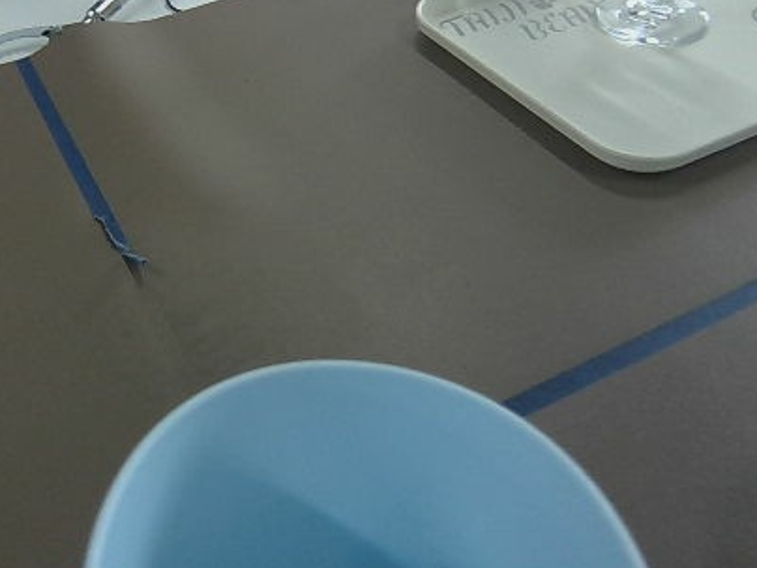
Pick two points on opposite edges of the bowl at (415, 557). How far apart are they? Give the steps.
Real size ≈ 9.8 cm
Opposite edges: (102, 507), (609, 507)
Size in pixels = 609 - 102 = 507 px
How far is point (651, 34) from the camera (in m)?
0.550
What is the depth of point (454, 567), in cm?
19.3
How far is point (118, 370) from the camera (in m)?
0.379
